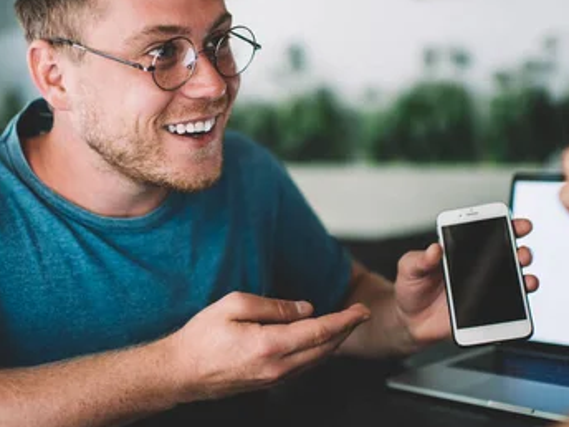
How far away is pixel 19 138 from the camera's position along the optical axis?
1.44 metres

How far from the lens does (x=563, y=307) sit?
1331 millimetres

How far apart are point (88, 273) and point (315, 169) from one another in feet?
11.1

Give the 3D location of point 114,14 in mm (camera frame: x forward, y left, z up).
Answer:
(1330, 280, 329)

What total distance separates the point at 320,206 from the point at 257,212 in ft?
10.0

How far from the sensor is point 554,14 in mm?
3948

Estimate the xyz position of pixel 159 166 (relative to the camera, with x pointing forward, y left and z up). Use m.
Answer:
(1.36, 0.21, 0.08)

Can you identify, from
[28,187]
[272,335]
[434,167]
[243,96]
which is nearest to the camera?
[272,335]

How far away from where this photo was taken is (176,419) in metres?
1.11

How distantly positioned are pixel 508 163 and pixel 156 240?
9.35ft

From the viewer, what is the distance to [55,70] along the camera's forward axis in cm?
144

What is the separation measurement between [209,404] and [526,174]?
657 millimetres

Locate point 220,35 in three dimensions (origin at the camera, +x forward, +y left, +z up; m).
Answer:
(1.38, 0.11, 0.30)

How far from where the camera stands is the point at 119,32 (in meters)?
1.33

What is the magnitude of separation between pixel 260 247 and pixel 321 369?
305 millimetres

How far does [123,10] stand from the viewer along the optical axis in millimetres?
1325

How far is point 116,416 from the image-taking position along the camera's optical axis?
3.31 ft

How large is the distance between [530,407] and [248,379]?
1.25 ft

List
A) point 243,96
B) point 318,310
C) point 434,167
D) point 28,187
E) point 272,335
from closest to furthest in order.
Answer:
point 272,335 < point 28,187 < point 318,310 < point 434,167 < point 243,96

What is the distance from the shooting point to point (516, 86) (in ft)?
13.2

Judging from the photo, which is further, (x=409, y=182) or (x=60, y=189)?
(x=409, y=182)

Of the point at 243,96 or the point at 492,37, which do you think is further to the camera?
the point at 243,96

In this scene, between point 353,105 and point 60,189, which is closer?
point 60,189
